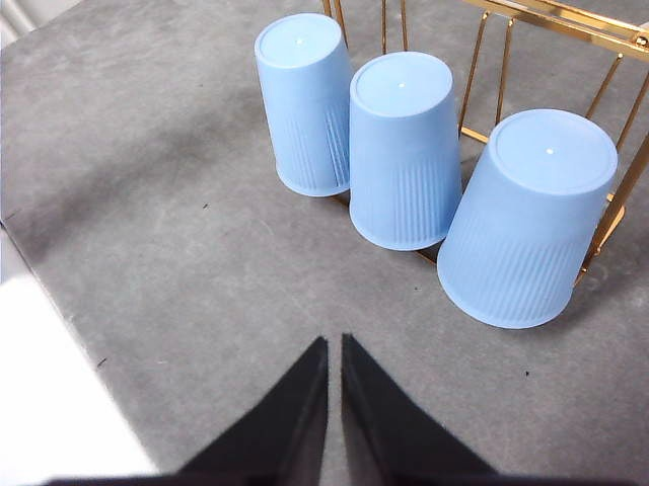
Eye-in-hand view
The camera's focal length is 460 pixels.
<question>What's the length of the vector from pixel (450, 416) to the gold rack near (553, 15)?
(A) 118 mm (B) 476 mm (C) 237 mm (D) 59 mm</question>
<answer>C</answer>
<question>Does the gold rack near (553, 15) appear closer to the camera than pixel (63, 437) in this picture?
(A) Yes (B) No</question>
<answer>A</answer>
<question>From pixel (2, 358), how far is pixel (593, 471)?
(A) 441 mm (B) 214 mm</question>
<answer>A</answer>
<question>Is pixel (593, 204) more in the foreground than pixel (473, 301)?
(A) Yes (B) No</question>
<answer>A</answer>
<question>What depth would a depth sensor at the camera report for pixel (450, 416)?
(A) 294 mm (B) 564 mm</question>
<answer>A</answer>
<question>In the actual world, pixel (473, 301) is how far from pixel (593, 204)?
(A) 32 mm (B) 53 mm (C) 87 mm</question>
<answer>C</answer>
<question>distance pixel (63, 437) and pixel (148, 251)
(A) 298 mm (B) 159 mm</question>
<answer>B</answer>
